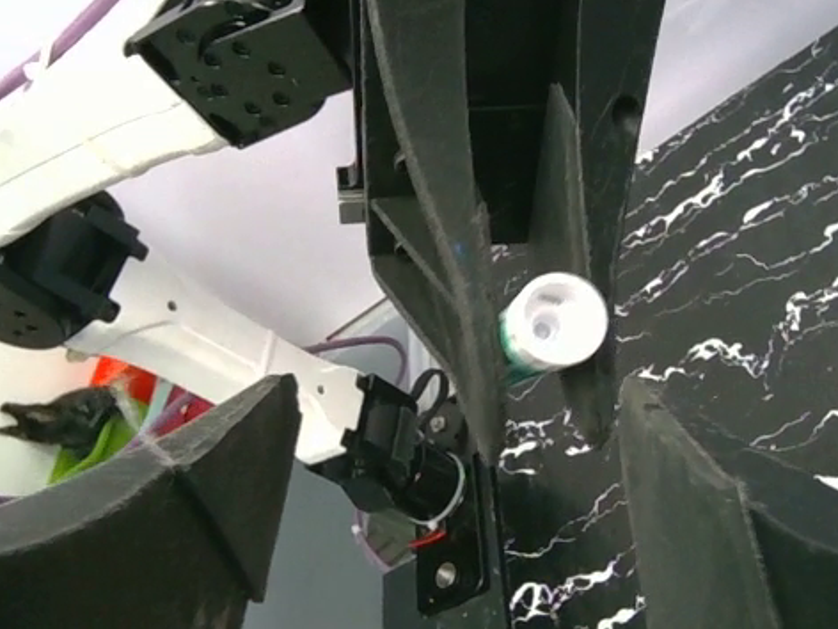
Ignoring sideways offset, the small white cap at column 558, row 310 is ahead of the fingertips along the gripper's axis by two centimetres.
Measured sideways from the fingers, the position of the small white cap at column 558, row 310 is two centimetres to the right.
